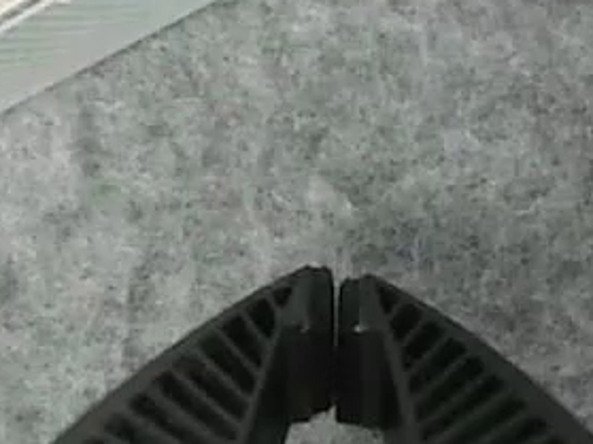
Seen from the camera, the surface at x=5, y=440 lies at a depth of 14.6 centimetres.
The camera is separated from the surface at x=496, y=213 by 14.0 centimetres.
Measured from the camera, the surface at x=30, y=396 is 14.6 centimetres away.
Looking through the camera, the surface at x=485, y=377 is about 10.6 centimetres away.
